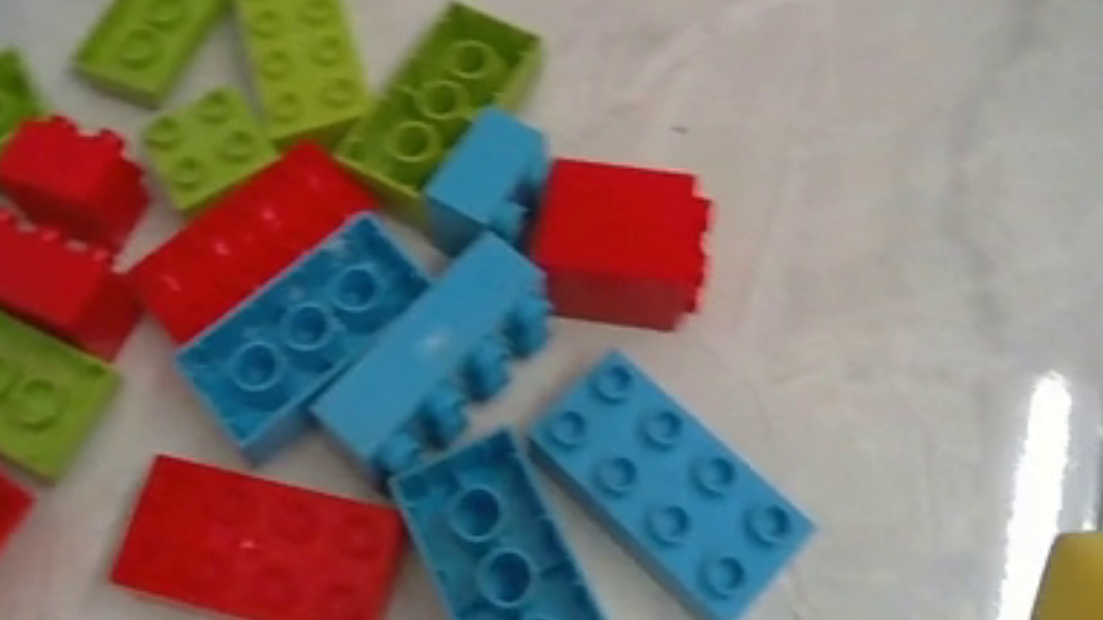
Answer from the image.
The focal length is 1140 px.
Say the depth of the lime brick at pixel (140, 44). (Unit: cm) 35.9 cm or so.
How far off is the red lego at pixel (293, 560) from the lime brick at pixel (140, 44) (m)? Roughly 0.173 m.
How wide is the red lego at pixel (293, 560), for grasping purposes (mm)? Best guess: 31 mm.
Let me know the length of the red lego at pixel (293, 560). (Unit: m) About 0.064 m.
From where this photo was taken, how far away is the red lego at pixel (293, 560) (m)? 0.262 m.
